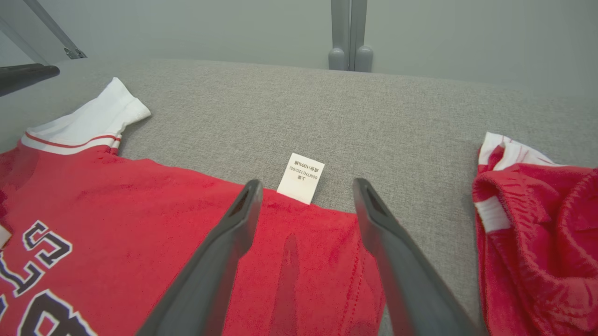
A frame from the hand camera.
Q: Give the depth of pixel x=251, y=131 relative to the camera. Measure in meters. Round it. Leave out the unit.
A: 0.22
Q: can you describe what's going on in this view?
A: a gripper with two dark fingers is held over some red fabric with white trim, lying on a grey textured surface. the cloth on the left has white lettering with dark outlines, and there's another bunched-up red piece on the right. a small white tag with printing on it sticks out near the middle.
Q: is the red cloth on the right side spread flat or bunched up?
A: it's bunched up.
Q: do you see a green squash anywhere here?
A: no, there's no green squash in view.
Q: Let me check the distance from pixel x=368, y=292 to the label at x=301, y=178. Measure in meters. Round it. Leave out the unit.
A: 0.08
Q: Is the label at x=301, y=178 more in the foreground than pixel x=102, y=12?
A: yes
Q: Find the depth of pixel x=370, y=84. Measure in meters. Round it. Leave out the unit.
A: 0.25
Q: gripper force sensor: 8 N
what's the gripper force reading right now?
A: the gripper force sensor reads 8 N.
